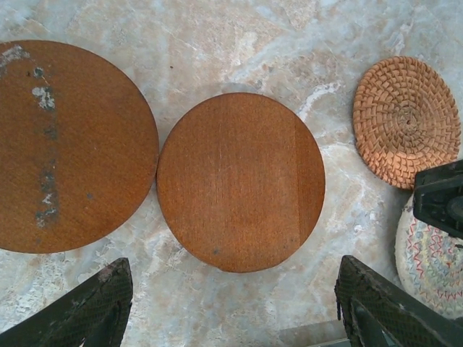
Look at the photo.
**Question:** Would a gripper nudging the glossy brown round coaster at (79,144) straight to the image's vertical midline push it right or left?
A) left
B) right
**Answer:** B

**Question:** After a top-bottom mirror of this image, would the part of the wicker coaster at (407,130) sit in the right or left half?
A) left
B) right
**Answer:** B

